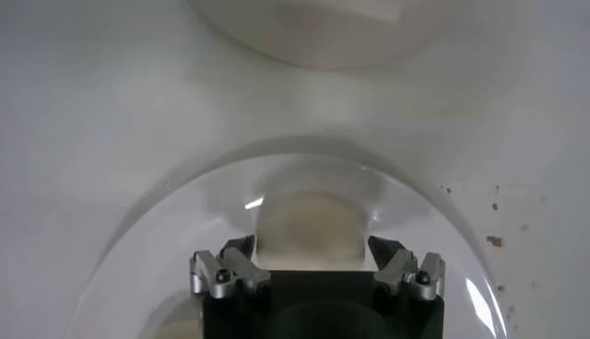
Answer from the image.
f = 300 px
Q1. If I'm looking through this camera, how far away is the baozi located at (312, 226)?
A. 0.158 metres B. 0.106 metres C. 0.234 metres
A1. C

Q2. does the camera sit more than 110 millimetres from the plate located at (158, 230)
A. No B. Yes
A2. B

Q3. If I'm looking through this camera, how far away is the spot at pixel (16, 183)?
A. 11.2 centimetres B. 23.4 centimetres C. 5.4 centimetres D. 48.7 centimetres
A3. B

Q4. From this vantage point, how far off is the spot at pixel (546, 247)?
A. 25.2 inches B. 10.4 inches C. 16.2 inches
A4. B

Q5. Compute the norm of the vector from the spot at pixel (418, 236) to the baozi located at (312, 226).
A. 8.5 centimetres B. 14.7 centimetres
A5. A

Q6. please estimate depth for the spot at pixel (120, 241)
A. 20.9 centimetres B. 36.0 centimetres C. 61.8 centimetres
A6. A

